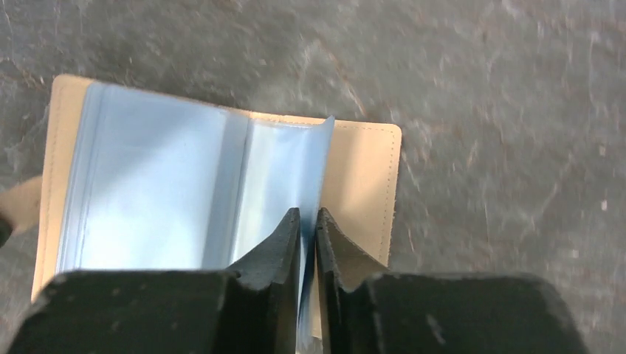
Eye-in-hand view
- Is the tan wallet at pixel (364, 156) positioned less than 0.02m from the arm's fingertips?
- No
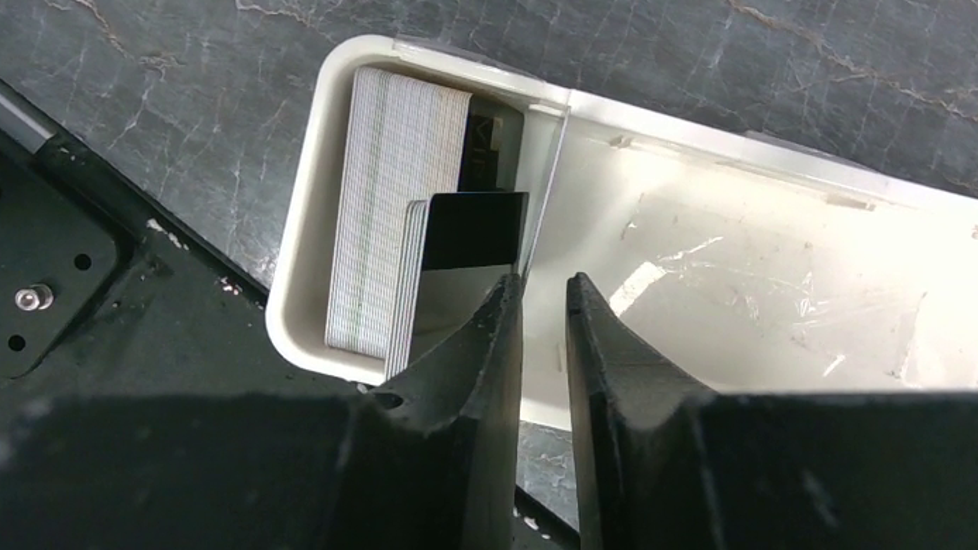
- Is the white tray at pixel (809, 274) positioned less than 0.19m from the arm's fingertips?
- Yes
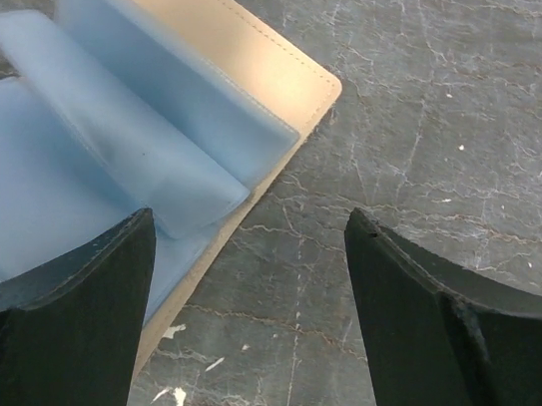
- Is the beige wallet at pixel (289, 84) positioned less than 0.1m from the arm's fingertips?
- Yes
